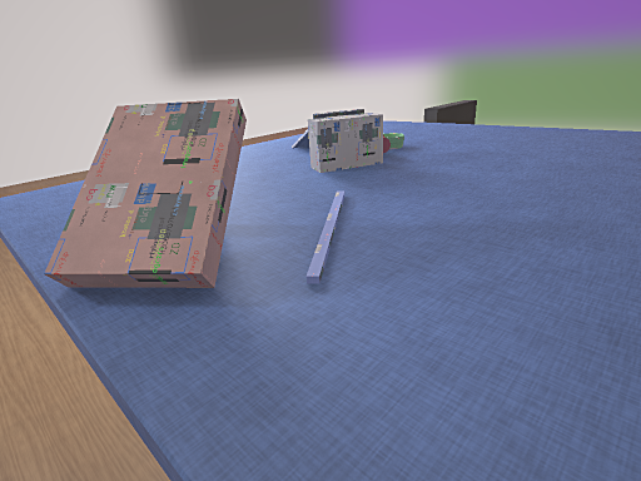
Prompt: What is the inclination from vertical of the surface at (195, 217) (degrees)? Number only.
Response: 53

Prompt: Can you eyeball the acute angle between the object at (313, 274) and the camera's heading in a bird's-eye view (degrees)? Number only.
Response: 10

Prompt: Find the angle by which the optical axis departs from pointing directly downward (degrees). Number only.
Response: 66

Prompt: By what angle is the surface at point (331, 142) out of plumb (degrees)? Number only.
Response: 0

